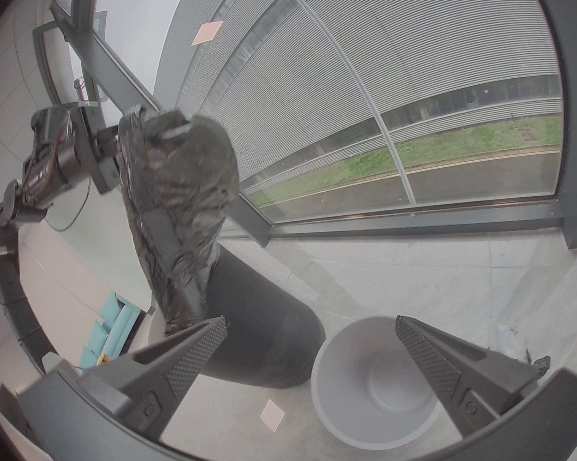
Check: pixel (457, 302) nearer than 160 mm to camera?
No

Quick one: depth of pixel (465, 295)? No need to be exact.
342 mm

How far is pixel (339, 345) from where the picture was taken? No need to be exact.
322 mm

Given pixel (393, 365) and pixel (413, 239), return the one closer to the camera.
Pixel (393, 365)

